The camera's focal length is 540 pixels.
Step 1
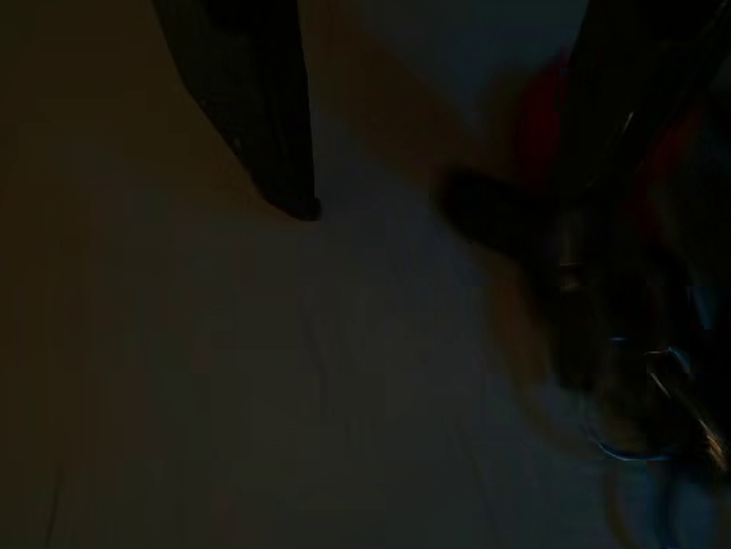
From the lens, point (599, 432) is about 3.5 inches away.
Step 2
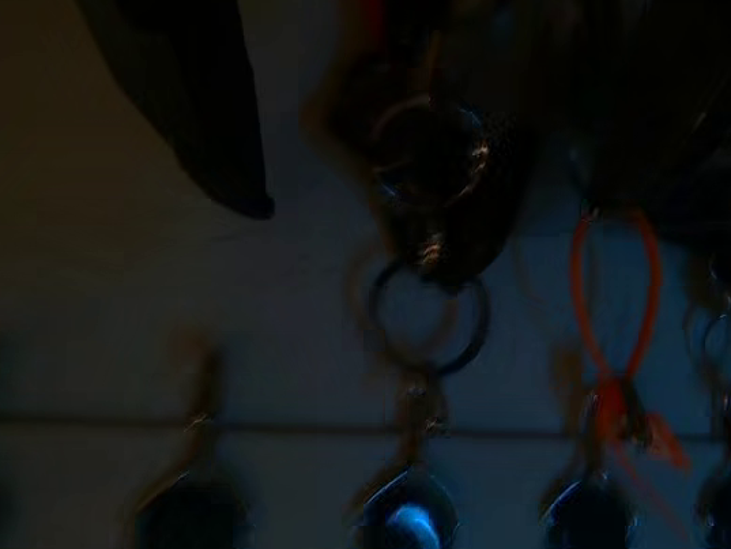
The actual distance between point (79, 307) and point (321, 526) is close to 2.5 inches.
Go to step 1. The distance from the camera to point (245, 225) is 4.0 inches.
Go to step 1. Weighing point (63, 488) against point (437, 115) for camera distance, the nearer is point (63, 488).
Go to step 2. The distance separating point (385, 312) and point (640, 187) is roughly 2.2 inches.
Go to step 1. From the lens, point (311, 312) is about 3.8 inches away.
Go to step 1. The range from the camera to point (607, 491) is 3.4 inches.
